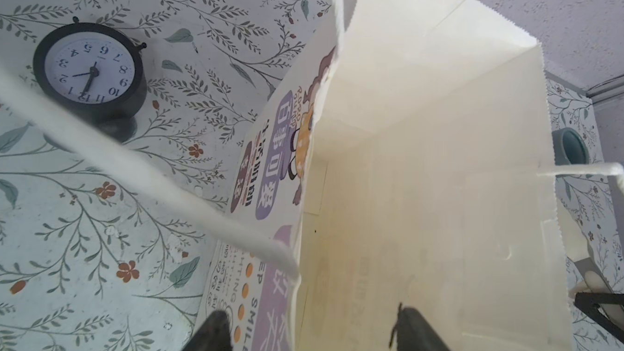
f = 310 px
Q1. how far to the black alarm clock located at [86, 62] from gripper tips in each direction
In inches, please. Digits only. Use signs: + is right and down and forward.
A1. [-8.6, -0.9, 9.6]

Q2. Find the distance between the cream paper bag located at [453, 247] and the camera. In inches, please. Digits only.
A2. 6.9

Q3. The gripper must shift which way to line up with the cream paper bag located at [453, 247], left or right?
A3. right

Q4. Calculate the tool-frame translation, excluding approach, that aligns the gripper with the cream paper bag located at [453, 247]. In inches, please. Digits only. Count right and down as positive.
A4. [3.1, 1.4]

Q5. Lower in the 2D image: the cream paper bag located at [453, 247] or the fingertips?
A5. the fingertips

